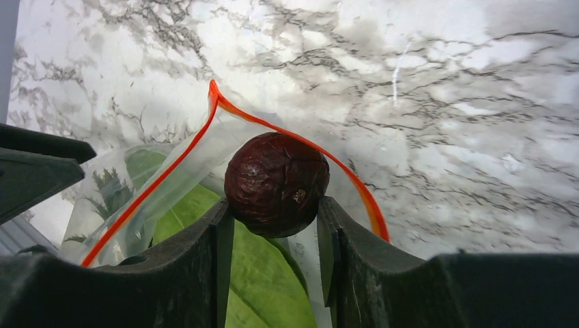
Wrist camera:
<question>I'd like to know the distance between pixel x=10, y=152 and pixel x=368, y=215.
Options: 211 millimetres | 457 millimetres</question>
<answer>211 millimetres</answer>
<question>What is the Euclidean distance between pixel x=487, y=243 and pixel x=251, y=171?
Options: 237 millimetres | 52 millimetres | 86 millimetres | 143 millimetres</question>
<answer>143 millimetres</answer>
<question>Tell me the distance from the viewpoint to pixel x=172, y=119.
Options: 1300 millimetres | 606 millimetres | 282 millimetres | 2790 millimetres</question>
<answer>282 millimetres</answer>
